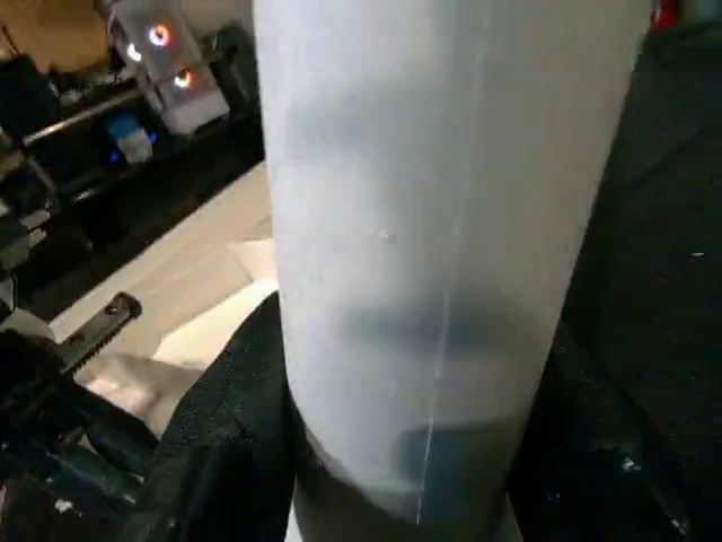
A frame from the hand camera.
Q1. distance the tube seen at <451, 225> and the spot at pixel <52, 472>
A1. 22.8 centimeters

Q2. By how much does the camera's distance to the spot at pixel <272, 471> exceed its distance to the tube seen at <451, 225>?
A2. 2.0 centimeters

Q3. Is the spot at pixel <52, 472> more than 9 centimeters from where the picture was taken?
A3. Yep

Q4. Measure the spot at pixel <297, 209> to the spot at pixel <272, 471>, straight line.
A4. 4.1 centimeters

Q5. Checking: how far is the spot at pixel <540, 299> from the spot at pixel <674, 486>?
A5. 2.8 centimeters

